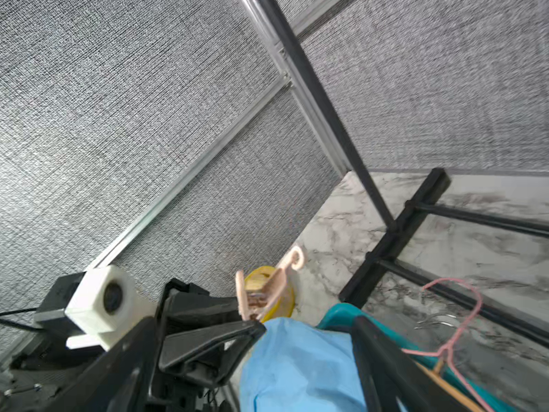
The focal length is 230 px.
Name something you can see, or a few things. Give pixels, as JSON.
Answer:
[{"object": "pink wire hanger", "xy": [451, 342]}]

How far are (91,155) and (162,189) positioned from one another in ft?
0.582

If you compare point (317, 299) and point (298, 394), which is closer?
point (298, 394)

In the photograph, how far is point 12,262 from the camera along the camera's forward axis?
471 mm

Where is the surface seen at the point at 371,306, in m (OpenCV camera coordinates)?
(0.200, 0.196, 0.506)

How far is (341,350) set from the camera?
336 mm

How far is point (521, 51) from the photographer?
0.406m

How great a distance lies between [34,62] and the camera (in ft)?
1.455

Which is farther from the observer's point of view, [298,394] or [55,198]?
[55,198]

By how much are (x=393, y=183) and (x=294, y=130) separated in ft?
1.151

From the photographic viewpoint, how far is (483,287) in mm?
426

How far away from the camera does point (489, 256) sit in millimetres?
453

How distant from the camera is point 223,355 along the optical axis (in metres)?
0.184

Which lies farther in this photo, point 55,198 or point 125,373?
point 55,198

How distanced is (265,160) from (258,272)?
335 millimetres

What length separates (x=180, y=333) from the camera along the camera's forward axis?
177 millimetres

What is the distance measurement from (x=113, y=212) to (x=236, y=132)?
39.4 centimetres

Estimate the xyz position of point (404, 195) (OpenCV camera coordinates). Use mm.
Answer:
(354, -27, 663)
